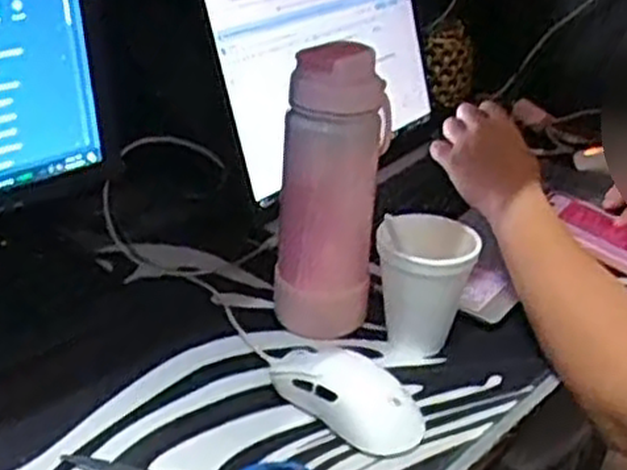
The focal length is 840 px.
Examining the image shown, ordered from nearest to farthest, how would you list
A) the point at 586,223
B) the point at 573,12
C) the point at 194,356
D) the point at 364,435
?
the point at 364,435 → the point at 194,356 → the point at 586,223 → the point at 573,12

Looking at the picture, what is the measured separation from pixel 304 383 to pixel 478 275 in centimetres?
24.6

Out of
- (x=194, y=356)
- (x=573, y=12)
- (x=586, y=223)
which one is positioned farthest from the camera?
(x=573, y=12)

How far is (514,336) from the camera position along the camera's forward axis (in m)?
0.702

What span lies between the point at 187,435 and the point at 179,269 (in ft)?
0.641

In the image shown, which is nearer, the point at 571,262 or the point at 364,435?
the point at 364,435

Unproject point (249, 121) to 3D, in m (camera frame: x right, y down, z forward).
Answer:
(-0.090, -0.159, 1.179)

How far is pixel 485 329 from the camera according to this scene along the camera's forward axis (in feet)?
2.329

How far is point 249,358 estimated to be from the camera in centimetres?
64.7

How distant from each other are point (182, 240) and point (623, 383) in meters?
0.430

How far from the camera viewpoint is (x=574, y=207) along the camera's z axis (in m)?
0.902

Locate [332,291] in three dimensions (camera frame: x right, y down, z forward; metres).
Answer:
(0.016, 0.045, 0.682)

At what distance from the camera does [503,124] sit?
30.98 inches

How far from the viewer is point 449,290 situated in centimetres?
64.0

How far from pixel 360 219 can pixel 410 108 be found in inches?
17.32

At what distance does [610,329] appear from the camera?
64.4 cm

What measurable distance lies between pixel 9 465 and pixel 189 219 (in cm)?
33.1

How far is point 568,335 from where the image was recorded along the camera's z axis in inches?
26.22

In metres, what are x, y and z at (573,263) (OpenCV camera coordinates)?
(0.221, 0.025, 0.714)

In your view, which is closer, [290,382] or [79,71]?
[290,382]

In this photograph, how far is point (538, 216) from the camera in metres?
0.742

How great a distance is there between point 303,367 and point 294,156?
0.155 metres

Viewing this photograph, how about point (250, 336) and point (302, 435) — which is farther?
point (250, 336)
